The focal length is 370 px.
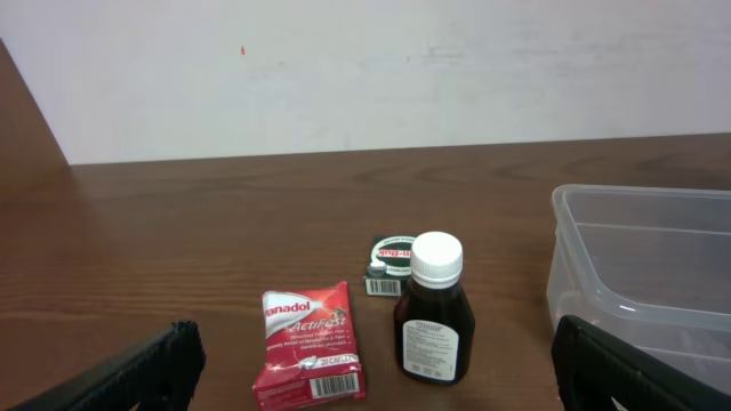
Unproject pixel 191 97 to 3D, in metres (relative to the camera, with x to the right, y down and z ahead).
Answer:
(-0.279, -0.170, 0.581)

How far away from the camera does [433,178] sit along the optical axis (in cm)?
52.1

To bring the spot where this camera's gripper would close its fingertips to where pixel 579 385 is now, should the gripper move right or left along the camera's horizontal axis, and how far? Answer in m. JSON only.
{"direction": "right", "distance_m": 0.049}

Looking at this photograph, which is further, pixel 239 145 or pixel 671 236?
pixel 239 145

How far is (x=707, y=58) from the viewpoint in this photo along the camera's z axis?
533mm

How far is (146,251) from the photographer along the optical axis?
416 millimetres

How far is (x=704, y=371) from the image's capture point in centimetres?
20.5

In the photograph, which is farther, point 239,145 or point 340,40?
point 239,145

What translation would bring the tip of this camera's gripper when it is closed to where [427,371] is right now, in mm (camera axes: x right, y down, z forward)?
(41, 79, 155)

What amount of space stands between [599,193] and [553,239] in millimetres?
115

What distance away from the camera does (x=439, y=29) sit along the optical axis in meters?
0.522

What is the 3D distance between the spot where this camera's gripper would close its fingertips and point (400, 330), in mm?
159

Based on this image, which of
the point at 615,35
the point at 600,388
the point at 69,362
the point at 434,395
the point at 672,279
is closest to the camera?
the point at 600,388

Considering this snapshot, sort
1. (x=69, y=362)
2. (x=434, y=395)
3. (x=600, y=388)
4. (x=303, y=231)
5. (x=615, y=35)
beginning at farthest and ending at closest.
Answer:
(x=615, y=35) → (x=303, y=231) → (x=69, y=362) → (x=434, y=395) → (x=600, y=388)

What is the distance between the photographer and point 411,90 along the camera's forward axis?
0.568 m

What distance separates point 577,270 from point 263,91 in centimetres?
50.4

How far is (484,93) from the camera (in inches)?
22.29

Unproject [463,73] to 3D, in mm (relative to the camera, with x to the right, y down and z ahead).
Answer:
(141, -197, 552)

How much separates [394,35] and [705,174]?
0.457 metres

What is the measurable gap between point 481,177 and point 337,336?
0.340 metres

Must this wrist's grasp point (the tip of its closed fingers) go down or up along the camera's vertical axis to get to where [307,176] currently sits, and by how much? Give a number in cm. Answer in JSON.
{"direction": "up", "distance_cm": 7.7}

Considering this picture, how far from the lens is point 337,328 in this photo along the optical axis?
261 millimetres

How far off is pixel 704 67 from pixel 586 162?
0.744 feet

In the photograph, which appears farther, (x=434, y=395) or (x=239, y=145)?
(x=239, y=145)

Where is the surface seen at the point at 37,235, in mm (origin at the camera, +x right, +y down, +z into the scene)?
(-416, 38, 460)

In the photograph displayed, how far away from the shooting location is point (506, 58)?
0.540 meters

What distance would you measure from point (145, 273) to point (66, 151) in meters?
0.419
